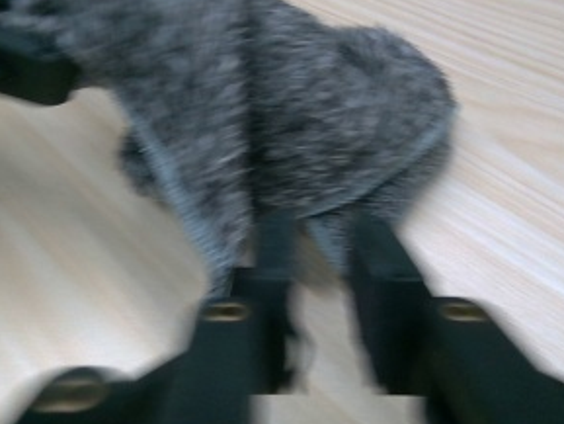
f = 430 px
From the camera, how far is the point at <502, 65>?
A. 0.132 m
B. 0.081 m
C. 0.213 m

C. 0.213 m

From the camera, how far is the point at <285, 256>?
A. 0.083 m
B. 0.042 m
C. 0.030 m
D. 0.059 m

A. 0.083 m

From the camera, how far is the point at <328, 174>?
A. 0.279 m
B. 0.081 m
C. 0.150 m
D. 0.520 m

C. 0.150 m

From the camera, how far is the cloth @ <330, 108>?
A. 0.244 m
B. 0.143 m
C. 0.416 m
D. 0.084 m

B. 0.143 m

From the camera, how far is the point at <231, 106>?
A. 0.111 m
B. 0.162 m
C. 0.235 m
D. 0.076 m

A. 0.111 m

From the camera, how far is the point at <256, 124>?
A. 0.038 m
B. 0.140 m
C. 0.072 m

B. 0.140 m

